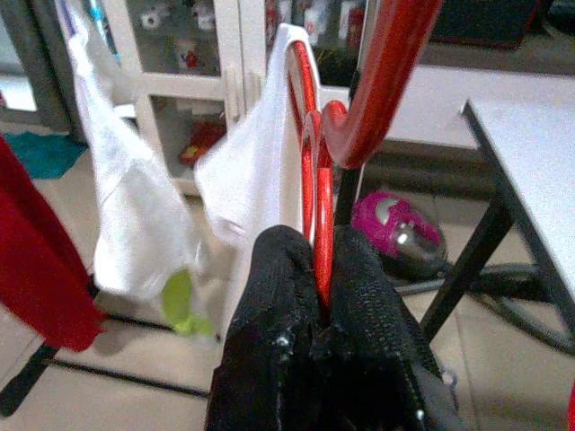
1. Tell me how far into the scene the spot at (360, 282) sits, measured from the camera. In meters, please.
0.068 meters, roughly.
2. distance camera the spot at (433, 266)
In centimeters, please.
It's 100.1 centimeters away.
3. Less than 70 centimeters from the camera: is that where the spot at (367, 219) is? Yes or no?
No.
